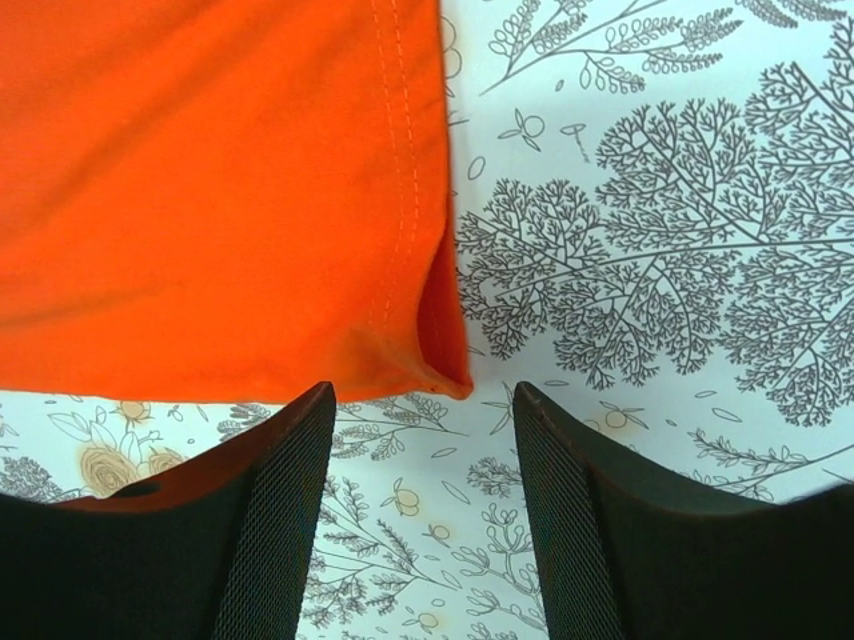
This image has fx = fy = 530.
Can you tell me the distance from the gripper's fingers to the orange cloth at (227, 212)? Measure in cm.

9.7

